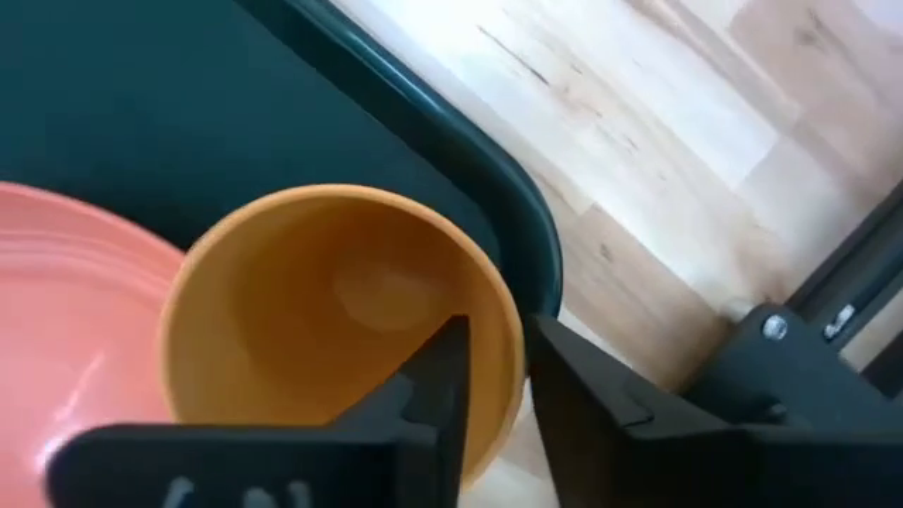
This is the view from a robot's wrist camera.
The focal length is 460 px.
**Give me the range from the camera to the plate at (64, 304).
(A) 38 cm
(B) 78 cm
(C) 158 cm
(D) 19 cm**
D

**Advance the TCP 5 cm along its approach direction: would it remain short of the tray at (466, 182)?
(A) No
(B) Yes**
B

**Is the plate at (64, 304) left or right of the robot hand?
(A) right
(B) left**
B

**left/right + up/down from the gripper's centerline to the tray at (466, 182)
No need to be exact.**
1 cm left and 2 cm up

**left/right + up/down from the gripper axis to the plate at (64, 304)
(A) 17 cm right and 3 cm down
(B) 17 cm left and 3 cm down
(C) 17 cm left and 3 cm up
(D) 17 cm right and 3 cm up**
B

